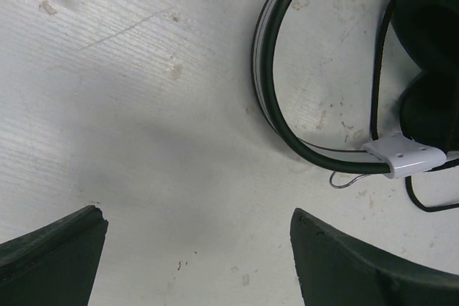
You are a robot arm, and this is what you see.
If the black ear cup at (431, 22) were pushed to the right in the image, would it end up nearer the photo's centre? No
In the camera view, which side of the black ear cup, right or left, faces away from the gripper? Right
